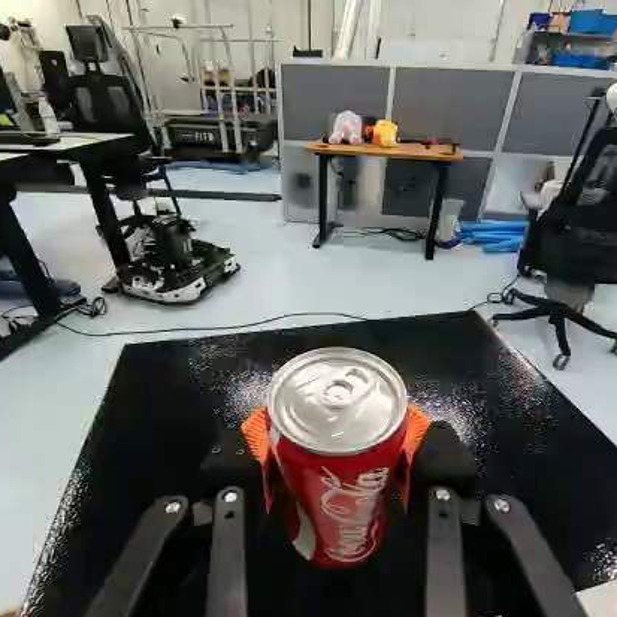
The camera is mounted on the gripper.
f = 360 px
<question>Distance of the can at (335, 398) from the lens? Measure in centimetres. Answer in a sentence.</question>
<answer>It's about 13.7 centimetres away.</answer>
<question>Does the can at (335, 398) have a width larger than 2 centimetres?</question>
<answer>Yep</answer>
